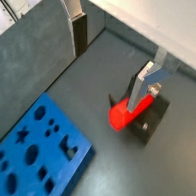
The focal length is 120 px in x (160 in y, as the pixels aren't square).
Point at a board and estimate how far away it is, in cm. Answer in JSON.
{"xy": [43, 149], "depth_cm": 32.3}
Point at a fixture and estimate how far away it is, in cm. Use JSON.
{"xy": [150, 120], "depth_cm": 33.4}
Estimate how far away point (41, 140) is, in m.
0.336
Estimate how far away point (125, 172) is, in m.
0.301
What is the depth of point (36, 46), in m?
0.457
